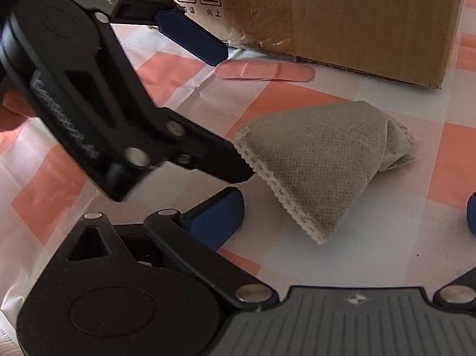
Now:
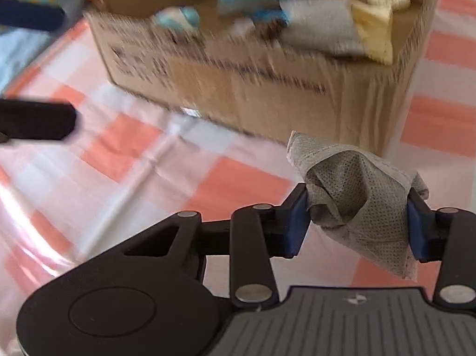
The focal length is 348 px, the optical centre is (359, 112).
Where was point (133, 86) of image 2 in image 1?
hidden
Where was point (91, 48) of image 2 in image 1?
hidden
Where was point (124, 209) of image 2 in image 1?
hidden
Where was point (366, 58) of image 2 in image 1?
out of view
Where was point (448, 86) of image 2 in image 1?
out of view
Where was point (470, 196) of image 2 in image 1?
out of view
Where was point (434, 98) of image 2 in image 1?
out of view
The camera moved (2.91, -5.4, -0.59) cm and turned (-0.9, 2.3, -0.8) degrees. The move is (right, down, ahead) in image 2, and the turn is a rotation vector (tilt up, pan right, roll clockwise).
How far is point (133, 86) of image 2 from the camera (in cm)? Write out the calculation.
Match in image 1: hidden, so can't triangulate
Estimated depth ≈ 24.0 cm
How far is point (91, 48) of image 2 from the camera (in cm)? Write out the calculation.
Match in image 1: hidden, so can't triangulate
Estimated depth ≈ 29.4 cm
